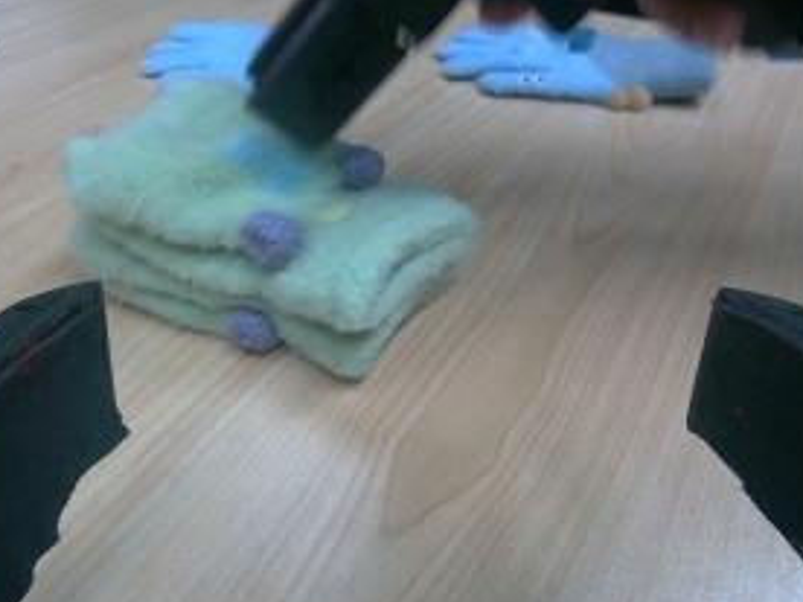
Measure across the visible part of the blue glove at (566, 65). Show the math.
Physical size ≈ 13.6 cm
Edge pixels: (437, 52), (715, 81)
Size in pixels = √((715 - 437)² + (81 - 52)²) = 280 px
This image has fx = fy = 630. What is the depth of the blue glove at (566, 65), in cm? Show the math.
Depth = focal length × physical size / size in pixels = 630 × 13.6 / 280 = 30.6 cm
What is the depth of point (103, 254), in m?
0.195
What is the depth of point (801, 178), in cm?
24.8
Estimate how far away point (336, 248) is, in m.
0.171
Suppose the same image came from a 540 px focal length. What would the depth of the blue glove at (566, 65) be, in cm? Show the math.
Depth = focal length × physical size / size in pixels = 540 × 13.6 / 280 = 26.2 cm
